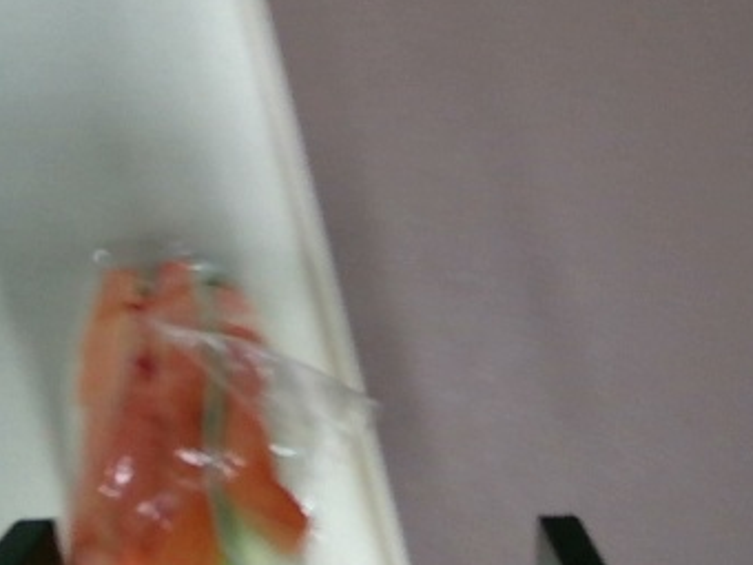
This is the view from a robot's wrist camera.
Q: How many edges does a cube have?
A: A cube has twelve edges.
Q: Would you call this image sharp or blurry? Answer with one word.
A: Blurry
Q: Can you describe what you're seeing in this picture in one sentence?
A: A clear plastic package with orange-red and some green contents lies on a white surface, beside a plain greyish-mauve area, with dark gripper tips at the bottom edge.
Q: Whether the point at [187, 501] is to the gripper's right. Answer yes or no.
A: no
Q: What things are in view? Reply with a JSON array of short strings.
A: ["clear plastic package with orange-red and green contents", "white surface or tray", "greyish-mauve surface", "dark gripper tips"]
